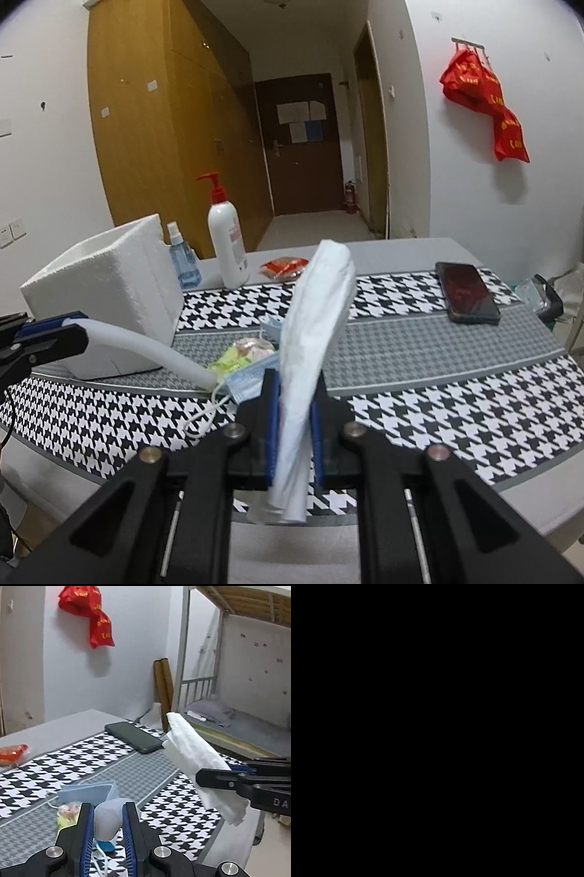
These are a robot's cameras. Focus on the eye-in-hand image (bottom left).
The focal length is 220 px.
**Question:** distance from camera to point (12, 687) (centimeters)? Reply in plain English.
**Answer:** Relative to the camera, point (12, 687) sits at a depth of 161.8 centimeters.

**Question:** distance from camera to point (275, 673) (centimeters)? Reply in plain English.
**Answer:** Relative to the camera, point (275, 673) sits at a depth of 191.9 centimeters.

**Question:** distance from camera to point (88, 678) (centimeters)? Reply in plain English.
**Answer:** Relative to the camera, point (88, 678) sits at a depth of 166.0 centimeters.

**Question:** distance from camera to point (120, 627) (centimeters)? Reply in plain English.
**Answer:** Relative to the camera, point (120, 627) sits at a depth of 178.8 centimeters.

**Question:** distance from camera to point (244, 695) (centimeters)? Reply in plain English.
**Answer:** Relative to the camera, point (244, 695) sits at a depth of 216.3 centimeters.

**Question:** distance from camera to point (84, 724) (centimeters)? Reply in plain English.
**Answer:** Relative to the camera, point (84, 724) sits at a depth of 62.8 centimeters.

